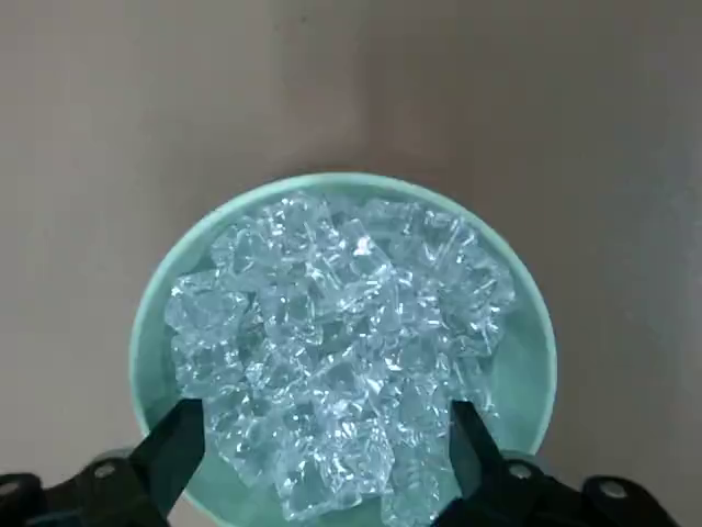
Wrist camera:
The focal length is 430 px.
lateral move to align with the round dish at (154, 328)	55 mm to the left
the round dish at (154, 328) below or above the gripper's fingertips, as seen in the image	above
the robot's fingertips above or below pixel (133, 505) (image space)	above
